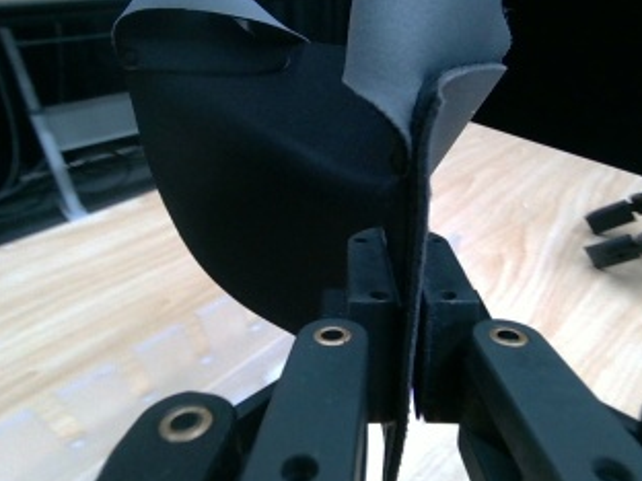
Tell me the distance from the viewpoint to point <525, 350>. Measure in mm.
That's 66 mm.

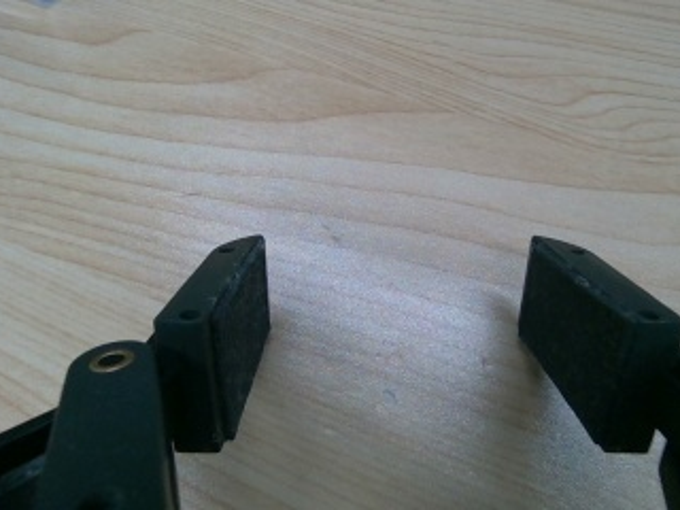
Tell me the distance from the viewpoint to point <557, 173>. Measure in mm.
That's 126 mm.

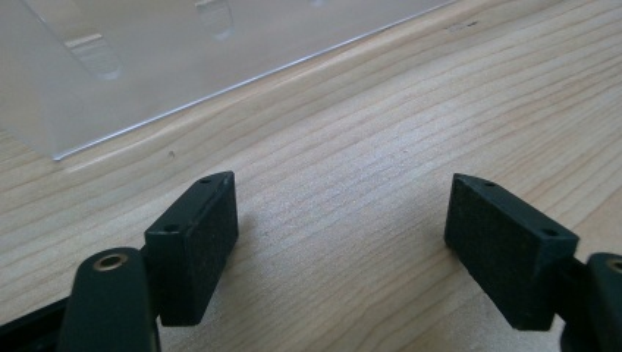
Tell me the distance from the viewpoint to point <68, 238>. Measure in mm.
That's 110 mm.

